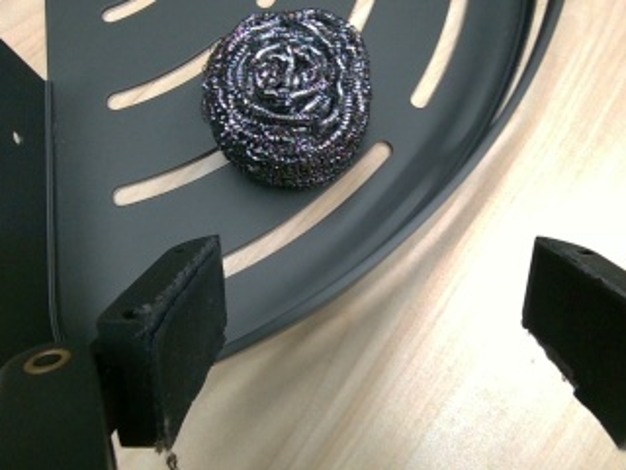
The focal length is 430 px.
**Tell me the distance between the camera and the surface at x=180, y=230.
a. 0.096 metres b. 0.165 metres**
b

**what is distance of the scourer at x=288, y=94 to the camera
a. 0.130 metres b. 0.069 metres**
a

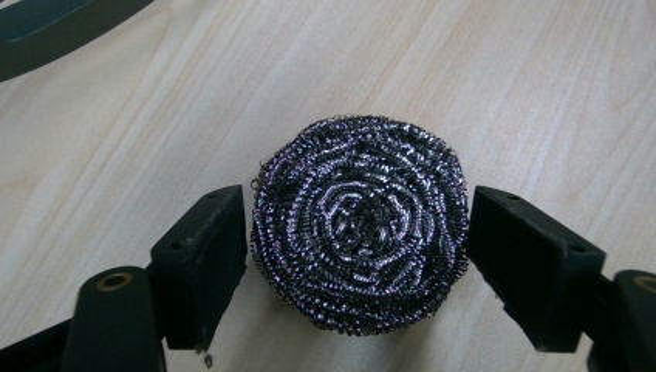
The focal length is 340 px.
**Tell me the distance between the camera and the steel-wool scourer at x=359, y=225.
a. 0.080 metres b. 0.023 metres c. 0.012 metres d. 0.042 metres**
a

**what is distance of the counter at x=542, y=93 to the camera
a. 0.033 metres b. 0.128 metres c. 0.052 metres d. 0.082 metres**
b

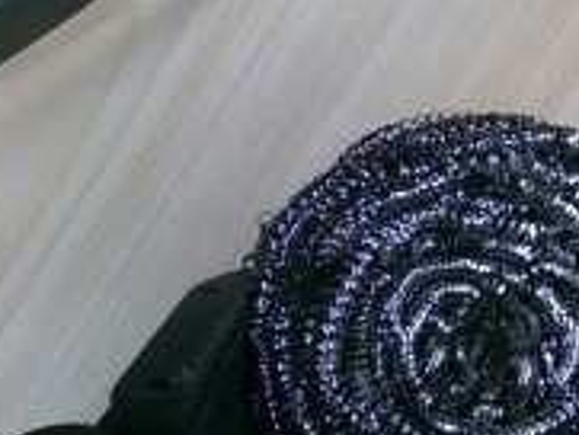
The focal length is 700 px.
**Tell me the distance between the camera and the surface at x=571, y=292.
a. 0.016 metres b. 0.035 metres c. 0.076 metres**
c

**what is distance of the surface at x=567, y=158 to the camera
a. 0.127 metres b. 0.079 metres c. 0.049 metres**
b

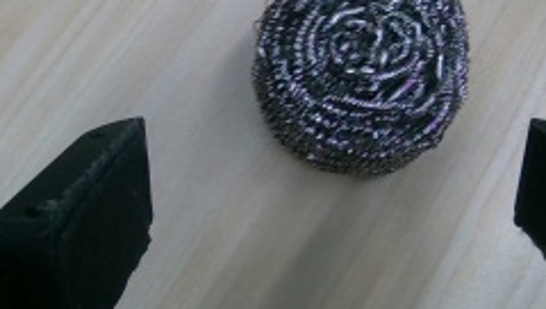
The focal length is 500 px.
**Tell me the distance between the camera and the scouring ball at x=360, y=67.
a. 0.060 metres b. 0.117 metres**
b

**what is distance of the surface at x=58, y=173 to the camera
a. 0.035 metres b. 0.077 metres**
b

